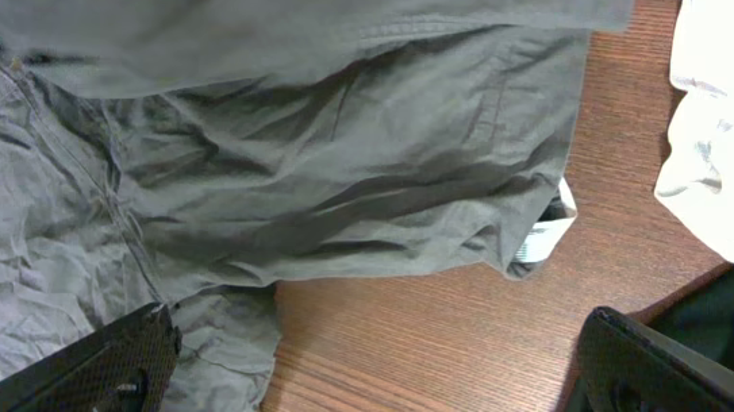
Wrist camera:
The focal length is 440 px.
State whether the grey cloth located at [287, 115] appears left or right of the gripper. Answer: Left
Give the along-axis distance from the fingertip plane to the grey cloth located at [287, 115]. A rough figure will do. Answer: Around 22 cm
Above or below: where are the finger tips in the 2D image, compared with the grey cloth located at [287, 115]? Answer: Below
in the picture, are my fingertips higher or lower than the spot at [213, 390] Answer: Higher
